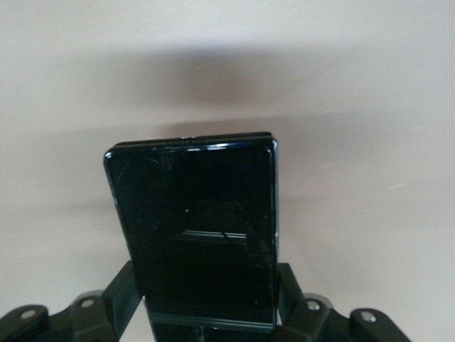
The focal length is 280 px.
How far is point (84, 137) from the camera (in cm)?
17.7
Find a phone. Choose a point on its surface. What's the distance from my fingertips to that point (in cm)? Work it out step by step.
Where the fingertips would meet: at (211, 272), depth ≈ 16.4 cm
Phone: at (195, 199), depth ≈ 12.1 cm
Forward = object depth - fingertip depth = 12.1 - 16.4 = -4.3 cm
Right of the fingertips ≈ -0.4 cm
Down from the fingertips ≈ -4.8 cm
Total distance = sqrt(forward^2 + right^2 + down^2) = sqrt((-4.3)^2 + (-0.4)^2 + (-4.8)^2) = 6.5 cm
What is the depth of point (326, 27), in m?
0.15
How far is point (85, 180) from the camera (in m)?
0.19
